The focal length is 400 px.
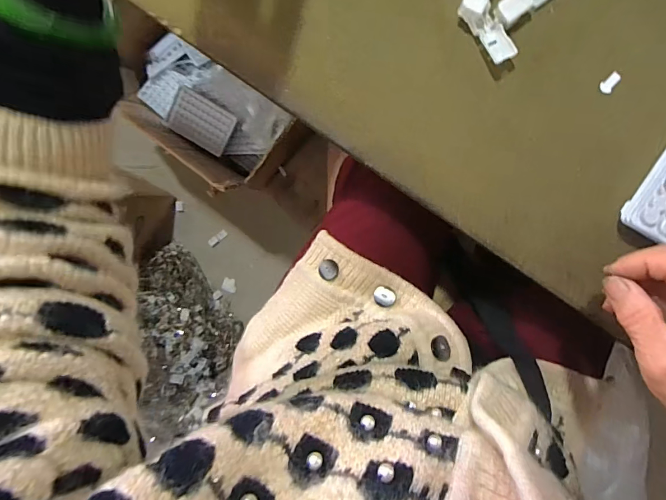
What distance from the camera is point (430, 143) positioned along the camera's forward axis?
330 mm

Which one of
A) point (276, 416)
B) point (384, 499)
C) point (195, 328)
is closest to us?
point (384, 499)

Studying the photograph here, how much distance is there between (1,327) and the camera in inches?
7.61

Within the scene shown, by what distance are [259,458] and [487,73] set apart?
12.47 inches

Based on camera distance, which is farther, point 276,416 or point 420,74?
point 420,74

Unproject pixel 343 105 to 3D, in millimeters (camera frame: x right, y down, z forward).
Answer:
(10, -121, 332)

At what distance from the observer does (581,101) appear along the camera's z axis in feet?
1.008

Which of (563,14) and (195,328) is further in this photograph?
(195,328)

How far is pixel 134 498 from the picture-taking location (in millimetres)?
152

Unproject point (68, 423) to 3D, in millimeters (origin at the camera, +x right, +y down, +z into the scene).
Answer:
(-111, 73, 178)

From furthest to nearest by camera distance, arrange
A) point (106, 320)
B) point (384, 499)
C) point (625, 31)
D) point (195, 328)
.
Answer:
point (195, 328), point (625, 31), point (106, 320), point (384, 499)

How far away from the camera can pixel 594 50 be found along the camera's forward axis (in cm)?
30.7

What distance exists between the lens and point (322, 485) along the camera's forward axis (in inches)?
7.43

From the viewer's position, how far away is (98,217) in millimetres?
268

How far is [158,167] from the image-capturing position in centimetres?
110.4

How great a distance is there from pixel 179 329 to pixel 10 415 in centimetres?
83.6

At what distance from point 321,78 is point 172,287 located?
0.844 m

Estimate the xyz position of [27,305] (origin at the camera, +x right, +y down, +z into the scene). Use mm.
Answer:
(-144, 27, 203)

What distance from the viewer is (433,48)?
32.2cm

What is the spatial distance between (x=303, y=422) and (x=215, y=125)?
2.579 ft

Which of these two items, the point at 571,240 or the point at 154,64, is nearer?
the point at 571,240

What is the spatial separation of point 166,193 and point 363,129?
0.862 meters

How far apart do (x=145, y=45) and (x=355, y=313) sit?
2.712 feet
